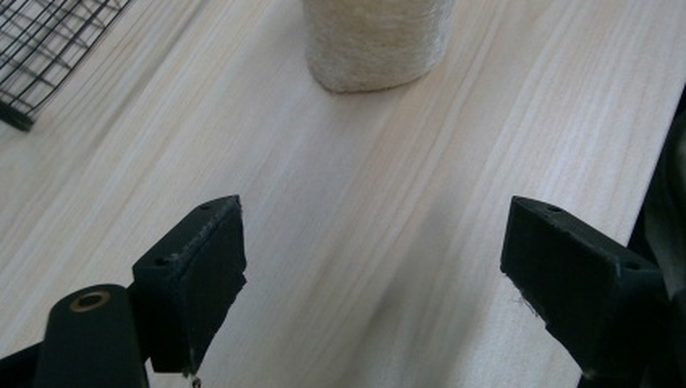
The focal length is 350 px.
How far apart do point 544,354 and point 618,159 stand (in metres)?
0.085

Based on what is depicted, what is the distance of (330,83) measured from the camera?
15.6 centimetres

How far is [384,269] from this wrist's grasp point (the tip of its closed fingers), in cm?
3.6

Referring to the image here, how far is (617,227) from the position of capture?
5.41 inches

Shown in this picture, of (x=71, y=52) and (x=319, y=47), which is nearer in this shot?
(x=319, y=47)

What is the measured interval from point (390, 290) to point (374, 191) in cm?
4.1

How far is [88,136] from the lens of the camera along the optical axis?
16.5 centimetres

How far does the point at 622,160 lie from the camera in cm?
14.4

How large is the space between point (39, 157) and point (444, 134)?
0.187 meters

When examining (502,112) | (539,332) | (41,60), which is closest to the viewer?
(539,332)

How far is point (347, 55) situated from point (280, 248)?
82 millimetres

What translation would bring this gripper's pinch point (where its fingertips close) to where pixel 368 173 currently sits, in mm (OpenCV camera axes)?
(1, -16, 37)

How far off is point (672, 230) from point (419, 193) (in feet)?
0.330

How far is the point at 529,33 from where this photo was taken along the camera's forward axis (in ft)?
0.534

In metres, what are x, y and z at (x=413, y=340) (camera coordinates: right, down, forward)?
(0.027, 0.056, 0.133)

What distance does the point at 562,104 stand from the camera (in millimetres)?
152

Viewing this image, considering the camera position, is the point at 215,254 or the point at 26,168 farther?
the point at 26,168

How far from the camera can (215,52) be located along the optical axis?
17.1 centimetres

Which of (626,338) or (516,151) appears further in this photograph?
(516,151)

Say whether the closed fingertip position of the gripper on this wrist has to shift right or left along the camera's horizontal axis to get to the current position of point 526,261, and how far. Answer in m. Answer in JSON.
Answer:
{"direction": "right", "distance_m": 0.037}

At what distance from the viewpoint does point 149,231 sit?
0.151 metres

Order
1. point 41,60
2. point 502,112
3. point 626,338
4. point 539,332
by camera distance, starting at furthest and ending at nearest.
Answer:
point 41,60, point 502,112, point 539,332, point 626,338

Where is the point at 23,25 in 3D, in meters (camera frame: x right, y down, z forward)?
(-0.167, -0.089, 0.183)

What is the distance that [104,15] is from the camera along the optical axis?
18.2 centimetres

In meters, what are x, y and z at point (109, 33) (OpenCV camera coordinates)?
(-0.120, -0.083, 0.179)

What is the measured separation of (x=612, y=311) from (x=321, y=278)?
9.7 centimetres

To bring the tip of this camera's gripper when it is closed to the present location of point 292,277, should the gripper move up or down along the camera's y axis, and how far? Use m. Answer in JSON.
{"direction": "down", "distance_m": 0.026}
